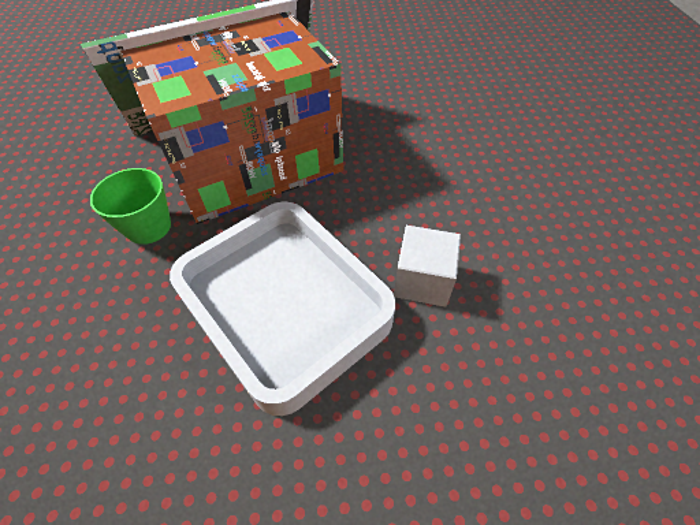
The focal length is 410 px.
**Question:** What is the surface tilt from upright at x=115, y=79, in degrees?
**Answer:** approx. 25°

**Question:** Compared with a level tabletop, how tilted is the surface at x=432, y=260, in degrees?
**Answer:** approx. 0°

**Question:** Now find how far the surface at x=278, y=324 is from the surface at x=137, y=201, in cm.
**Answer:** approx. 16 centimetres

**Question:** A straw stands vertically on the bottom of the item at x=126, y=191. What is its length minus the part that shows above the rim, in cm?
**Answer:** approx. 3 centimetres

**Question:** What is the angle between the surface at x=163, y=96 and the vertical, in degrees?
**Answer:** approx. 90°

